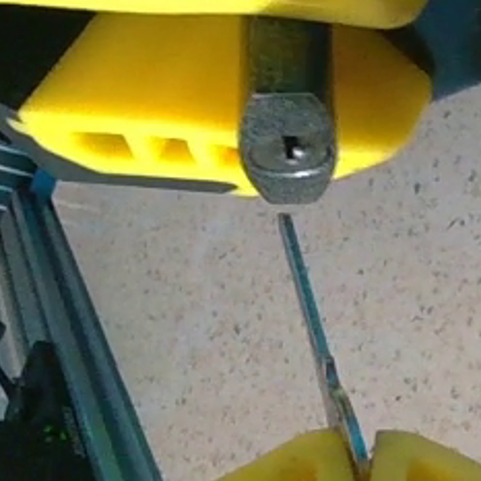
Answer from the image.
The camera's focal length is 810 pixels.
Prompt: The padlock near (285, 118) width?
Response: 1.1cm

